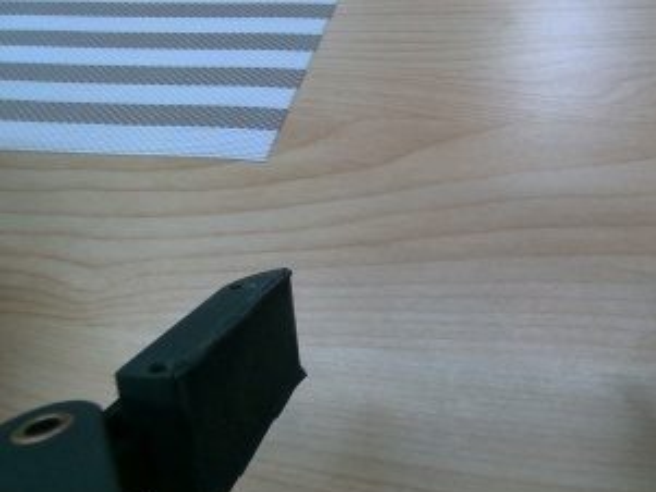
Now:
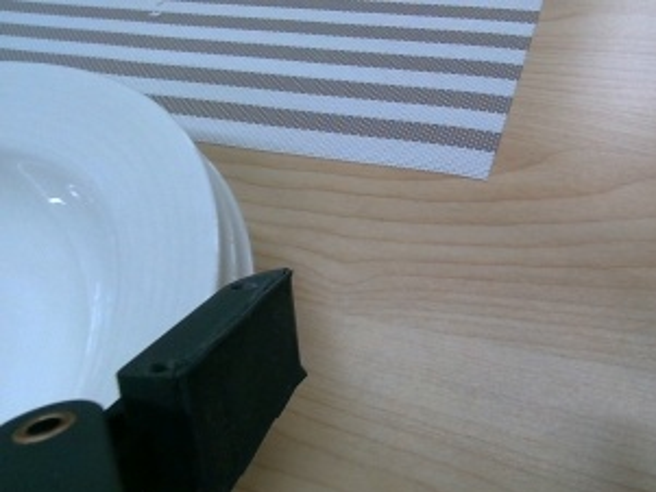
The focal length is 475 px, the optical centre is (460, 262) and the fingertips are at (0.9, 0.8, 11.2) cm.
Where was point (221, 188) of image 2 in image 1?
out of view
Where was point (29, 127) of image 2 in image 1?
out of view
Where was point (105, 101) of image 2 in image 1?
out of view
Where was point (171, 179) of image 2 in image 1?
out of view
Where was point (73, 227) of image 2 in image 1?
out of view
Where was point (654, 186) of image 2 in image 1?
[441, 150]
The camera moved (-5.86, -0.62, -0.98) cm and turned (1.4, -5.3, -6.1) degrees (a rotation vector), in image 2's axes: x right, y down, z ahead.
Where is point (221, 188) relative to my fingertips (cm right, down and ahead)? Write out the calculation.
In image 1: out of view, so can't triangulate
Depth ~ 13.0 cm
Right of the camera = (x - centre x) * depth / focal length = (221 - 460) * 13.0 / 475 = -6.5 cm
Down from the camera = (y - centre y) * depth / focal length = (188 - 262) * 13.0 / 475 = -2.0 cm
From the fingertips = (right, down, depth) - fingertips = (-6.5, -2.0, 13.0) - (0.9, 0.8, 11.2) = (-7.4, -2.8, 1.8) cm
Between the fingers? no
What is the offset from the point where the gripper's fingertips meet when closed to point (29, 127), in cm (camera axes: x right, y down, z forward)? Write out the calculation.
In image 1: out of view, so can't triangulate
Depth ~ 14.0 cm
Right of the camera = (x - centre x) * depth / focal length = (29 - 460) * 14.0 / 475 = -12.7 cm
Down from the camera = (y - centre y) * depth / focal length = (127 - 262) * 14.0 / 475 = -4.0 cm
From the fingertips = (right, down, depth) - fingertips = (-12.7, -4.0, 14.0) - (0.9, 0.8, 11.2) = (-13.6, -4.8, 2.8) cm
Between the fingers? no
